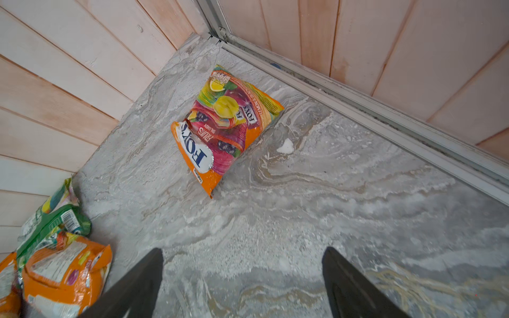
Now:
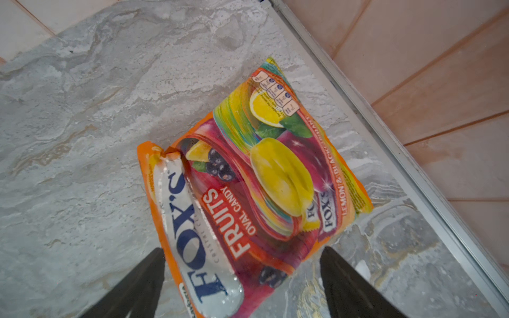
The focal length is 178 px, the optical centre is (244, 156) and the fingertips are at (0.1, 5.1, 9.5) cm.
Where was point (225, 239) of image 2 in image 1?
[203, 138]
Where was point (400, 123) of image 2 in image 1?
[318, 64]
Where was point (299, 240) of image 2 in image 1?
[236, 128]
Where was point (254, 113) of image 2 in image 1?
[212, 89]
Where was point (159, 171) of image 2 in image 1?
[178, 128]
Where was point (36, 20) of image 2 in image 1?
[127, 98]
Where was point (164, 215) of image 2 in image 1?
[182, 143]
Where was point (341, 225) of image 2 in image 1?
[261, 119]
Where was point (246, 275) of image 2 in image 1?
[213, 146]
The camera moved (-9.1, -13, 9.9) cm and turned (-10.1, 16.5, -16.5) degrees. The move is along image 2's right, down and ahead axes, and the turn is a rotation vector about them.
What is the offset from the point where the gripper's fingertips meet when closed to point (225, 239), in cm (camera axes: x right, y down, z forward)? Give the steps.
In image 1: (203, 138)
Lens distortion: small
With the camera's turn undone = (203, 138) rotated by (10.1, -16.5, 16.5) degrees = (154, 80)
Parallax in y = 80 − 239 = -159 px
Pixels from centre = 80 − 156 = -76 px
Depth = (focal length × move down − pixels from centre × move ahead) ÷ parallax = (178 × (-13) − (-76) × 9.9) ÷ (-159) = (-2314 − (-752.4)) ÷ (-159) = -1561.6 ÷ (-159) = 9.8 cm
Right of the camera ≈ -1.0 cm
Down from the camera ≈ 4.2 cm
Offset = (right, down, depth) − fingertips = (-1.0, 4.2, 9.8) − (0.1, 5.1, 9.5) = (-1.1, -0.9, 0.3) cm
Is that point where the fingertips would close? maybe
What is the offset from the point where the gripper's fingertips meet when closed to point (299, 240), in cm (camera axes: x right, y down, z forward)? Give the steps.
In image 1: (236, 128)
Lens distortion: small
With the camera's turn undone = (236, 128) rotated by (10.1, -16.5, 16.5) degrees = (196, 83)
Parallax in y = 83 − 240 = -157 px
Pixels from centre = 83 − 156 = -73 px
Depth = (focal length × move down − pixels from centre × move ahead) ÷ parallax = (178 × (-13) − (-73) × 9.9) ÷ (-157) = (-2314 − (-722.7)) ÷ (-157) = -1591.3 ÷ (-157) = 10.1 cm
Right of the camera ≈ 3.2 cm
Down from the camera ≈ 4.4 cm
Offset = (right, down, depth) − fingertips = (3.2, 4.4, 10.1) − (0.1, 5.1, 9.5) = (3.1, -0.7, 0.6) cm
Is that point where the fingertips would close? maybe
